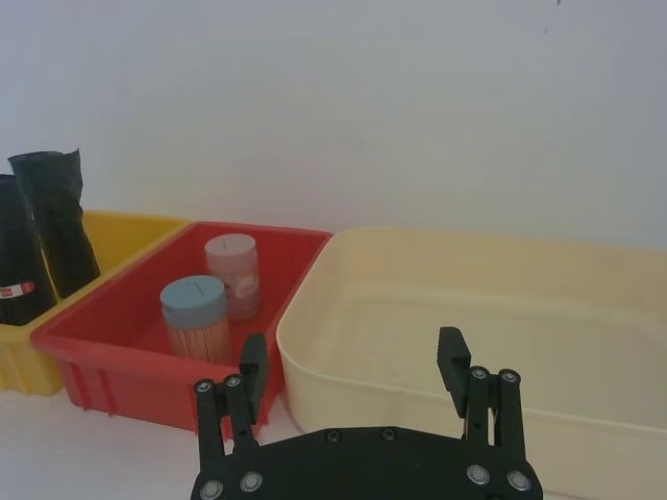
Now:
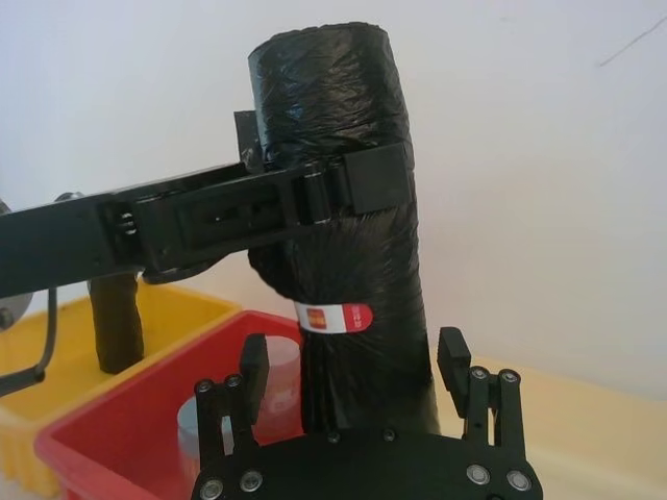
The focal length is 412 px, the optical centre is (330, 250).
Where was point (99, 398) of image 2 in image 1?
[77, 301]
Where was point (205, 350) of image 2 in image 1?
[165, 256]
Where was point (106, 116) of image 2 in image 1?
out of view
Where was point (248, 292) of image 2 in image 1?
[192, 208]
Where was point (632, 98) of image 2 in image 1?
out of view
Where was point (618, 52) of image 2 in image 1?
out of view
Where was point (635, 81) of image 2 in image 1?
out of view
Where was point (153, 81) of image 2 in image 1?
out of view
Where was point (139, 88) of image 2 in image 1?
out of view
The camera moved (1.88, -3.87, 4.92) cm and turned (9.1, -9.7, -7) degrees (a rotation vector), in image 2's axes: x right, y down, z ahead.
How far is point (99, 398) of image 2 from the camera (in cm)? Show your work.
Same point in image 1: (77, 301)
Lens distortion: small
With the camera's turn undone = (77, 301) rotated by (-9.1, 9.7, 7) degrees = (152, 336)
Parallax in y = 336 - 398 = -62 px
Pixels from centre = 336 - 250 = 86 px
Depth = (focal length × move down - pixels from centre × move ahead) / parallax = (412 × (-3.87) - 86 × 4.92) / (-62) = (-1594.44 - 423.12) / (-62) = -2017.56 / (-62) = 32.5 cm
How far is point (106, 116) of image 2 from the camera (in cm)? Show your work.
Same point in image 1: out of view, so can't triangulate
Depth by eye ≈ 58.3 cm
